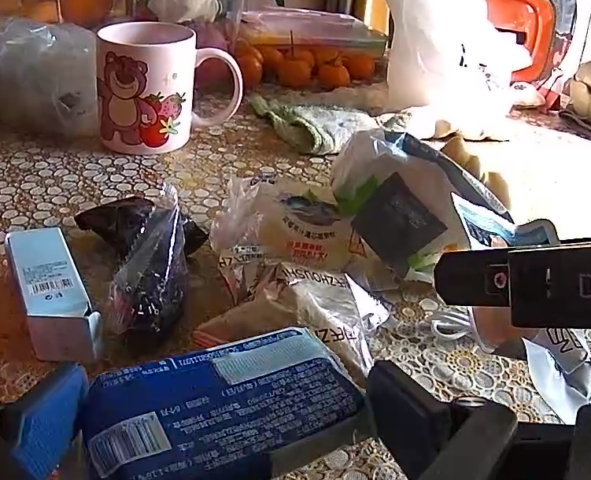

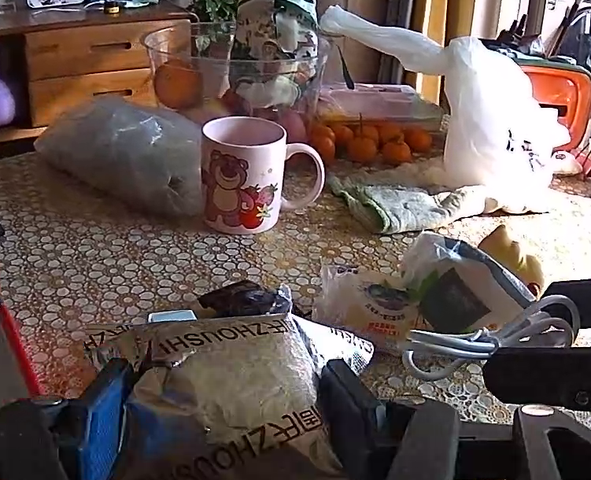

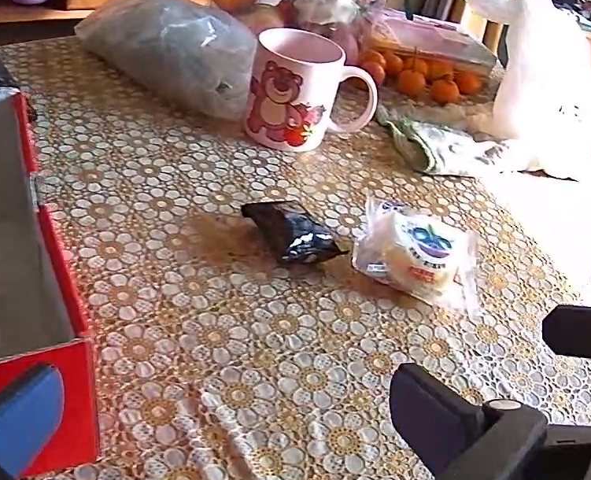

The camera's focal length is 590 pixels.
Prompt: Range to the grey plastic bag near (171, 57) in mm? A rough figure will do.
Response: 542

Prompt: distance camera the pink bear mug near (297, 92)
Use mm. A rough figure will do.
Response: 510

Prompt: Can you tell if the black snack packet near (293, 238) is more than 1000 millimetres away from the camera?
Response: no

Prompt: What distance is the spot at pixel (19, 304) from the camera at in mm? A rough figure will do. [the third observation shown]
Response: 344

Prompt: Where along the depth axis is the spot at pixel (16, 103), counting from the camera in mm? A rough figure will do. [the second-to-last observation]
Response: 1593

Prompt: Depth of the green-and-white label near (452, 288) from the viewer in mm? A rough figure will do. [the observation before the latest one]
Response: 425

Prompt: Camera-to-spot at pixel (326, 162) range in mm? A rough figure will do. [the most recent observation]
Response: 553

